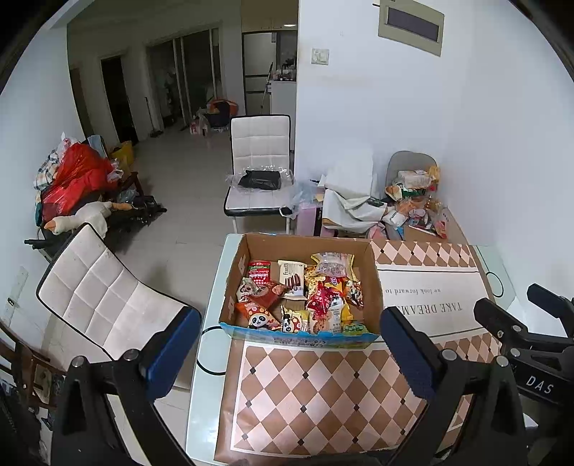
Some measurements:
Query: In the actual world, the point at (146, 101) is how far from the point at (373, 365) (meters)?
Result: 4.957m
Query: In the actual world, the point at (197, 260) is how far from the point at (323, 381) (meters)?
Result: 1.307m
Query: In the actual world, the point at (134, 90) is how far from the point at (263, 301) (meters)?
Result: 4.773m
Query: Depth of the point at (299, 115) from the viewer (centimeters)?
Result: 105.6cm
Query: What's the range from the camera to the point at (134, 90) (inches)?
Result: 104.7in
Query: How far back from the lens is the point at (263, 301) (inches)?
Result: 19.1in
